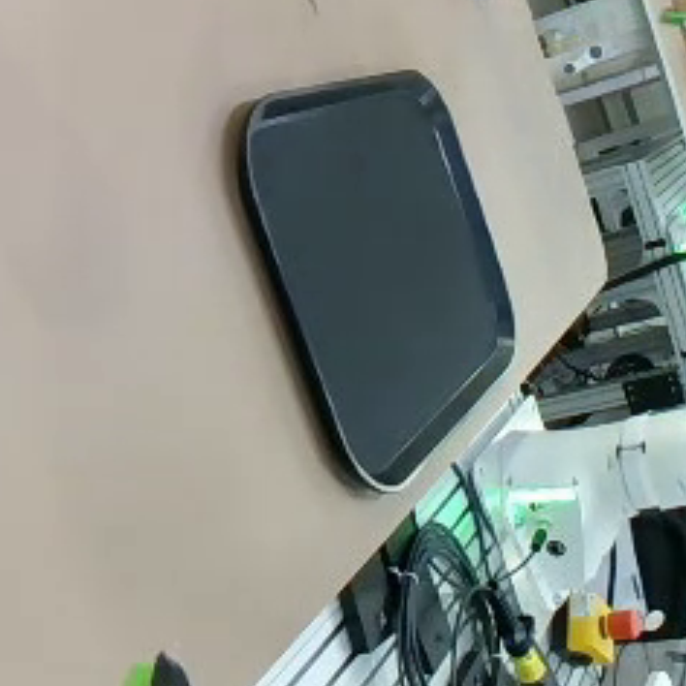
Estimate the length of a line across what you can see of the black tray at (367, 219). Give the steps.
Physical size ≈ 26.4 cm
Edge pixels: (324, 88), (441, 438)
Size in the image = √((441 - 324)² + (438 - 88)²) = 369 px
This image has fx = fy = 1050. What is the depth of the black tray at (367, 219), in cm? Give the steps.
Depth = focal length · physical size / size in the image = 1050 · 26.4 / 369 = 75.1 cm
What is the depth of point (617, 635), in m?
1.264
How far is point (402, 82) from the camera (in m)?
0.831
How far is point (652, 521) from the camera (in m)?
2.610
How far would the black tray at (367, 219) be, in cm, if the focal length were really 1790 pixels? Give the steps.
Depth = focal length · physical size / size in the image = 1790 · 26.4 / 369 = 128.1 cm
